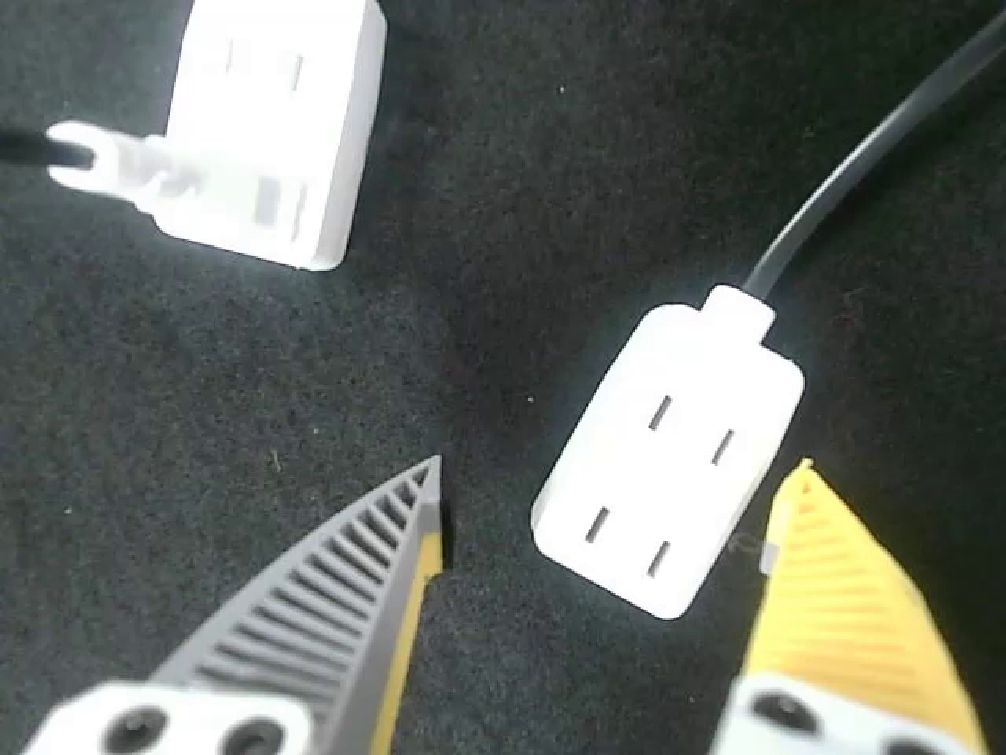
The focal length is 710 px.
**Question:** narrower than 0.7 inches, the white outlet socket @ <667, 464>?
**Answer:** No.

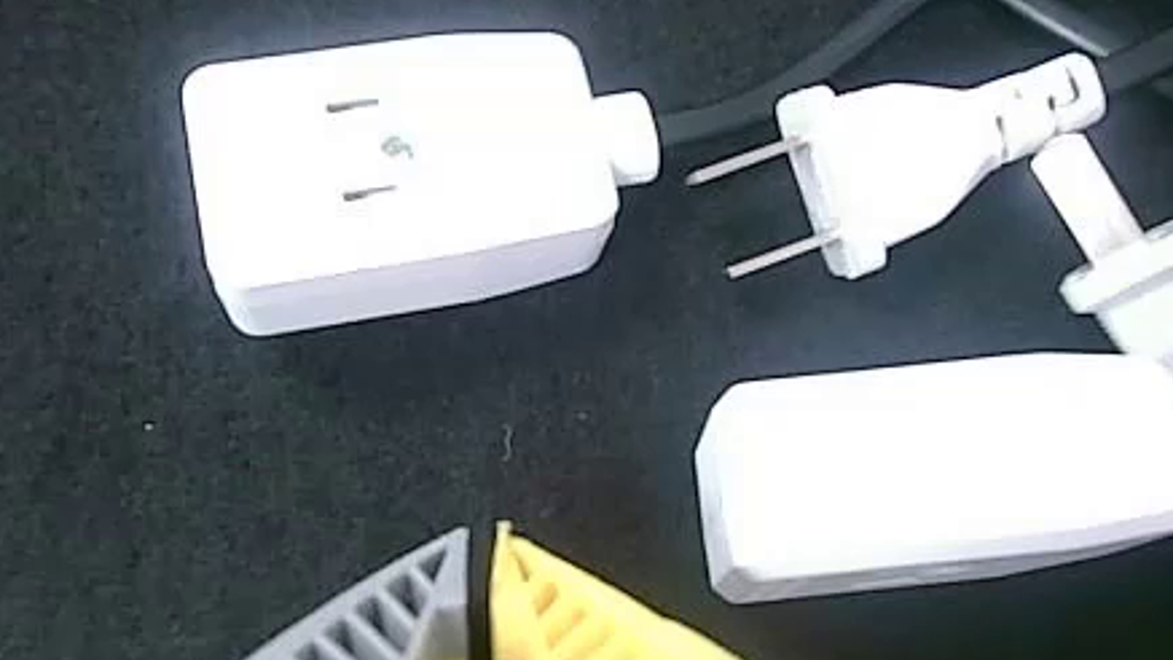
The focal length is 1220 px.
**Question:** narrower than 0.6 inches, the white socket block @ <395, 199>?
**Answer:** No.

